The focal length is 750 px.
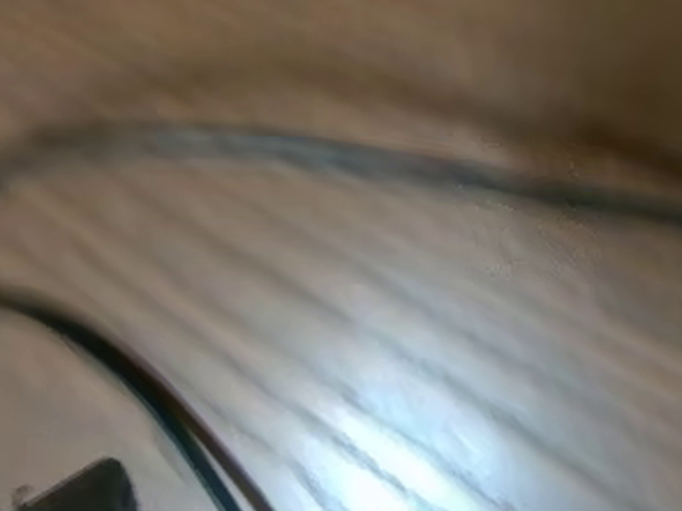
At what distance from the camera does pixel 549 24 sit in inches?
5.84

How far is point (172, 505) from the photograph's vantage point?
0.21 m

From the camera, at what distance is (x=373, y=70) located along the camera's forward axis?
0.544 ft

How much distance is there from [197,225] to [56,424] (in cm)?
7.5

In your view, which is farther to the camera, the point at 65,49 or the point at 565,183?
the point at 65,49

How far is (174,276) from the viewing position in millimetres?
196

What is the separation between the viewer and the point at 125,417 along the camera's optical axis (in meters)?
0.21

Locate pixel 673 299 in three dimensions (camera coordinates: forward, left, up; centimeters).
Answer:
(14.6, -6.8, -0.9)

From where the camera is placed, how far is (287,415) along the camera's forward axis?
18.8 cm

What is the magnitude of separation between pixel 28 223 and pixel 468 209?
0.12 m

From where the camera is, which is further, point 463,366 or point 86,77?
point 86,77

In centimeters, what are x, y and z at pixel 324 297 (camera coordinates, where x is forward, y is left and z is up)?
(17.9, 0.3, -1.0)

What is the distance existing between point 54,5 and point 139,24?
0.084ft

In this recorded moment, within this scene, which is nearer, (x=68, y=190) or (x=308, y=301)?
(x=308, y=301)

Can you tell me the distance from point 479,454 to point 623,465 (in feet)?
0.10

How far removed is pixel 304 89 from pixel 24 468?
0.456 ft

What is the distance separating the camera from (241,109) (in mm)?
181

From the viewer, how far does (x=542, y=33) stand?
149 mm

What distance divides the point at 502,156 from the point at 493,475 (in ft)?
0.24

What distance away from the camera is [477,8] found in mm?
154

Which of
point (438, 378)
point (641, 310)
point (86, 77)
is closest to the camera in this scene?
point (641, 310)

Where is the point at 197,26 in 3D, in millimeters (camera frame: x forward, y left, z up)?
(182, 33, 54)

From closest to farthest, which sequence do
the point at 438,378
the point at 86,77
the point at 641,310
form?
the point at 641,310
the point at 438,378
the point at 86,77
